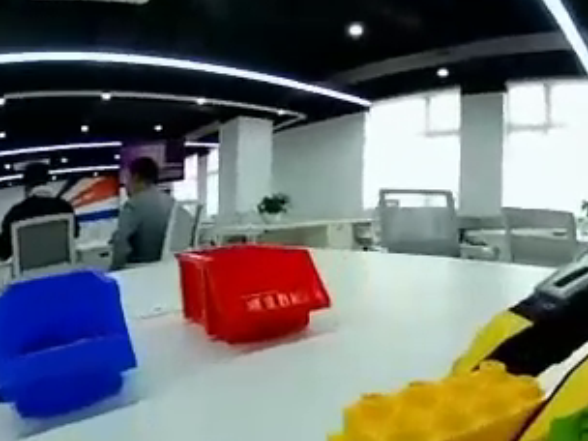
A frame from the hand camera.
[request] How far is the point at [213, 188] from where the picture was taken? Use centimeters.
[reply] It's roughly 671.5 cm from the lens.
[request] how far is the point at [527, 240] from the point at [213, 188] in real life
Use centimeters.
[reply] About 552.9 cm.
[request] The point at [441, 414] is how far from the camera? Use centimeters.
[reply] The camera is 9.8 cm from the point at [441, 414].
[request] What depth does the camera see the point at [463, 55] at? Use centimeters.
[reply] It's about 397.8 cm away.
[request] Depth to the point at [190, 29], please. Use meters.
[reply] 3.725 m, roughly.
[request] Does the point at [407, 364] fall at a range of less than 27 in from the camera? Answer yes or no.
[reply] Yes
